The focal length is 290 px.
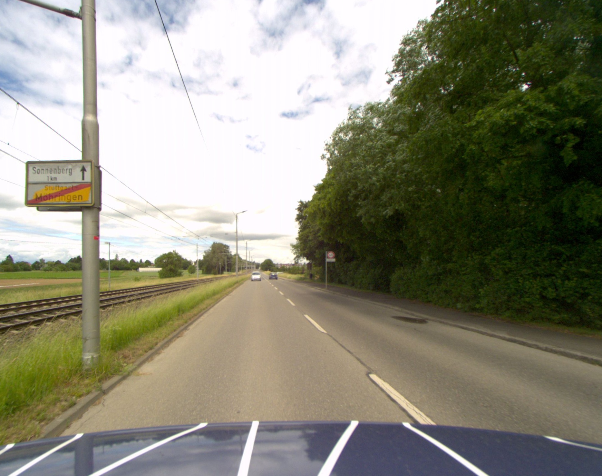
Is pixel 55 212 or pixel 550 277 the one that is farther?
pixel 550 277

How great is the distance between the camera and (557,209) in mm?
7958

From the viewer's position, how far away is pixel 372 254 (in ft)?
87.2

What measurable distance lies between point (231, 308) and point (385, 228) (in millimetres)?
8486

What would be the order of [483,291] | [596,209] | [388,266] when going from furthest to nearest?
[388,266] > [483,291] > [596,209]

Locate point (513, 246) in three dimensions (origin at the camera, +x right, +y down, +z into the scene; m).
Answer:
(6.31, 0.36, 10.11)

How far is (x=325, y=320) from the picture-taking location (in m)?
9.84

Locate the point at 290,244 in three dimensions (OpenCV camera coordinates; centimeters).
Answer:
(-227, 129, 5151)

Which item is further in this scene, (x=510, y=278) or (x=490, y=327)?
(x=510, y=278)

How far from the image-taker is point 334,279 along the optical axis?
36.5 meters

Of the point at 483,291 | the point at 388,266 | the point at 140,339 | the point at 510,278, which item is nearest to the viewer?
the point at 140,339

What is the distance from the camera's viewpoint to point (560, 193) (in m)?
9.11

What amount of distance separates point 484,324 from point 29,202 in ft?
38.1

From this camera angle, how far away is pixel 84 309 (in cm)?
1212

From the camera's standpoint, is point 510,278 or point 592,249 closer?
point 592,249

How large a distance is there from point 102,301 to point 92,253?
43.4 ft

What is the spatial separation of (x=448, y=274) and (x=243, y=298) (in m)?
10.6

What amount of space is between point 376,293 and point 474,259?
10319mm

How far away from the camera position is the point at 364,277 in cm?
2464

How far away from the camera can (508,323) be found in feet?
31.6

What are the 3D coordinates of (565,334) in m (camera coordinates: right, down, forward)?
(6.57, 2.52, 8.35)

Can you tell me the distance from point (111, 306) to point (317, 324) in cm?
991

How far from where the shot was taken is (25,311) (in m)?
10.8
